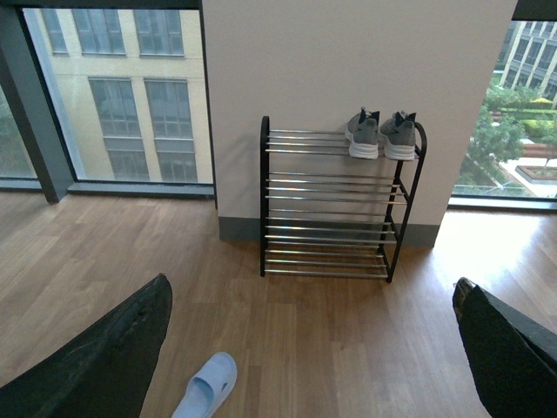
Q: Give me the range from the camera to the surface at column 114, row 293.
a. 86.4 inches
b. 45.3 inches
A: b
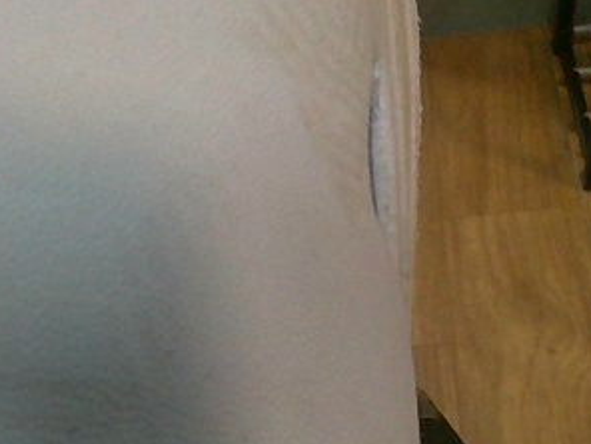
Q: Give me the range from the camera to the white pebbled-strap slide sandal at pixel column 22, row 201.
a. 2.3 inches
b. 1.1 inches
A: a
